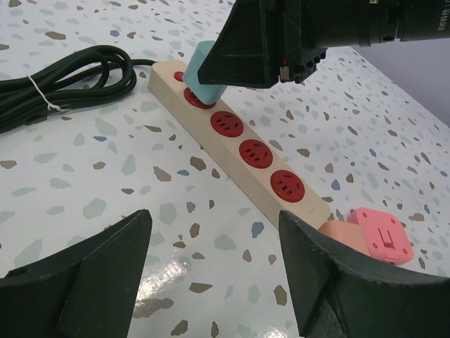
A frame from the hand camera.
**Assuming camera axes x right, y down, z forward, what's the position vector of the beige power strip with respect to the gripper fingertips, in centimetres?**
3.4, -1.6, 11.4

